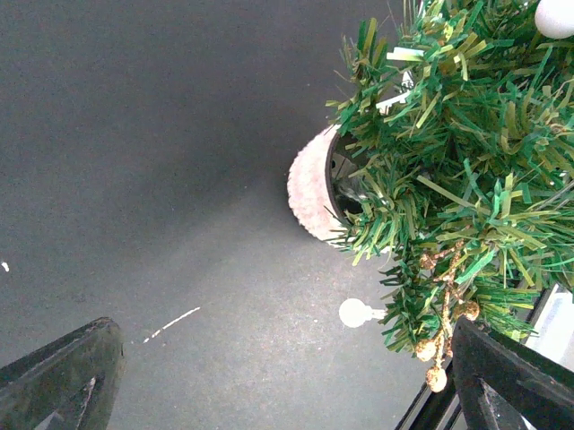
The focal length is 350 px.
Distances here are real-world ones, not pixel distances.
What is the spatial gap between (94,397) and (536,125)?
0.128 metres

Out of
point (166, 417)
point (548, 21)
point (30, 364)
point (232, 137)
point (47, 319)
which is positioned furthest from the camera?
point (232, 137)

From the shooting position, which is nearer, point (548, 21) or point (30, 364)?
point (30, 364)

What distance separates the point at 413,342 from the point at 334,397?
7.45 inches

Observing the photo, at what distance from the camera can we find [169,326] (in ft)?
0.778

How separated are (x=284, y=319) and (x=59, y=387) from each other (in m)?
0.218

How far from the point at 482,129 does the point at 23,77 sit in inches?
9.80

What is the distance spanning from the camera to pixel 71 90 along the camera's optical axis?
8.72 inches

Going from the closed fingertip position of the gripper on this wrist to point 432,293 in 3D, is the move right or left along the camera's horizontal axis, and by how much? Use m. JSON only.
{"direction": "right", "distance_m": 0.053}

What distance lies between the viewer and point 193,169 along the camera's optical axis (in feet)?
0.833

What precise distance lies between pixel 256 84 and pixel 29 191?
0.575 ft

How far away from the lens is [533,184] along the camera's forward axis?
99mm

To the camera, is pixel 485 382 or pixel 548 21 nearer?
pixel 485 382

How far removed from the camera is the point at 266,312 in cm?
27.1

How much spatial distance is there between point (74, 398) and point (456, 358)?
0.307 ft

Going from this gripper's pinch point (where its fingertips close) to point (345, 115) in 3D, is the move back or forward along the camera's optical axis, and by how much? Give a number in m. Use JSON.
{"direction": "forward", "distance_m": 0.029}

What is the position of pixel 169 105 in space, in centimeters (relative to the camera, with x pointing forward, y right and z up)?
(25.0, -8.4, 8.0)

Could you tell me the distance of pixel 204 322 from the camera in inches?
9.77

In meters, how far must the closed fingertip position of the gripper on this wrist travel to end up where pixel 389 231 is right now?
0.059

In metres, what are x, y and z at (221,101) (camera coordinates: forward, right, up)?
(0.269, -0.051, 0.088)

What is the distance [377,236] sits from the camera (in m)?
0.129

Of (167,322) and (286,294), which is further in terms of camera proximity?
(286,294)

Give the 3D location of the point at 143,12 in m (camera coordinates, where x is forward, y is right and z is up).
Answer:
(0.247, -0.103, 0.145)

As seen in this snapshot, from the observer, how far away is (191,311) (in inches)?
9.64

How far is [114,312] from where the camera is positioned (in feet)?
0.729

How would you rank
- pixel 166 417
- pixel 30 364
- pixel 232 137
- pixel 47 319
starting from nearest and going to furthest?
pixel 30 364
pixel 47 319
pixel 166 417
pixel 232 137

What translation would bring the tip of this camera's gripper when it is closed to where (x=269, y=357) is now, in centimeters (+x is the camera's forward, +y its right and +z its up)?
(17.3, -1.5, -7.4)
